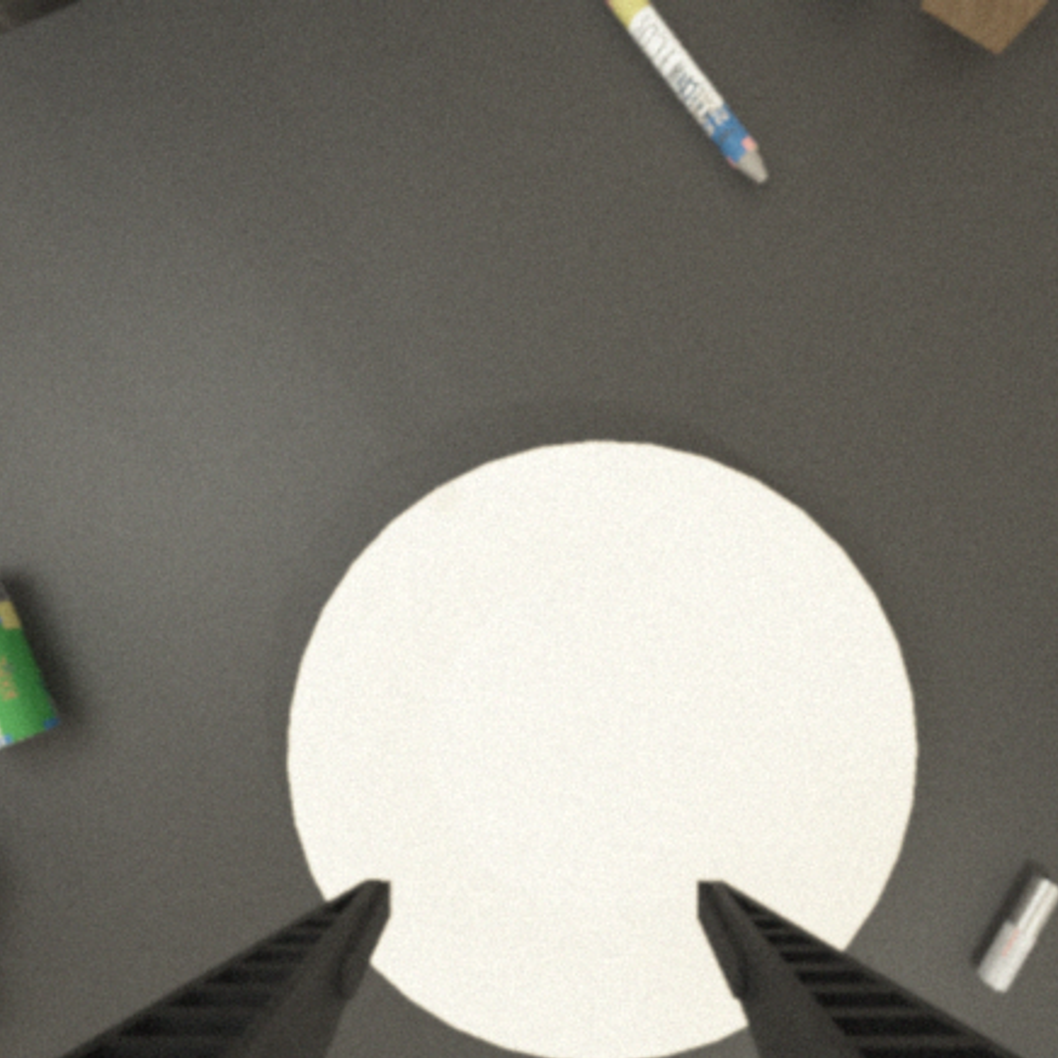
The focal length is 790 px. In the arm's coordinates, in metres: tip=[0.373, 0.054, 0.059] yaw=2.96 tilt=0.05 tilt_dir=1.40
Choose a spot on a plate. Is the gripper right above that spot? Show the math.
Plate: at (598, 743)
Spot straight below the gripper: (544, 741)
Error right in the image ≈ 0.019 m
Error up in the image ≈ -0.001 m
Image right, in the arm's axes = (cos(yaw), sin(yaw)) = (cos(2.96), sin(2.96)) = (-0.984, 0.181)
Image up, in the arm's axes = (-sin(yaw), cos(yaw)) = (-0.181, -0.984)
Move = error right × image right + error up × image up = 0.019 × (-0.984, 0.181) + (-0.001) × (-0.181, -0.984) = (-0.019, 0.004) m
Target = tip + move = (0.373, 0.054) + (-0.019, 0.004) = (0.354, 0.058) m
Length of the move = √((-0.019)² + 0.004²) = 0.019 m
Lined up (within 0.02 m)? 0.019 < 0.02, so yes
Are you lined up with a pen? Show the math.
Pen: at (692, 86)
Spot straight below the gripper: (544, 741)
Error right in the image ≈ 0.050 m
Error up in the image ≈ 0.233 m
Image right, in the arm's axes = (cos(yaw), sin(yaw)) = (cos(2.96), sin(2.96)) = (-0.984, 0.181)
Image up, in the arm's axes = (-sin(yaw), cos(yaw)) = (-0.181, -0.984)
Move = error right × image right + error up × image up = 0.050 × (-0.984, 0.181) + 0.233 × (-0.181, -0.984) = (-0.091, -0.220) m
Target = tip + move = (0.373, 0.054) + (-0.091, -0.220) = (0.282, -0.166) m
Length of the move = √((-0.091)² + (-0.220)²) = 0.238 m
Lined up (within 0.02 m)? 0.238 ≥ 0.02, so no
